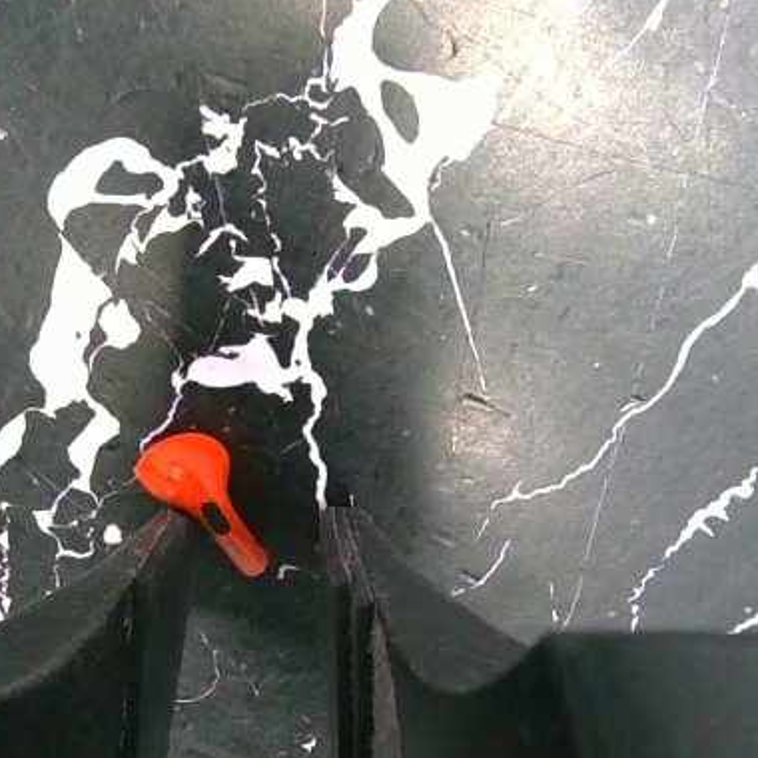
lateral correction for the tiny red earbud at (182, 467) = left
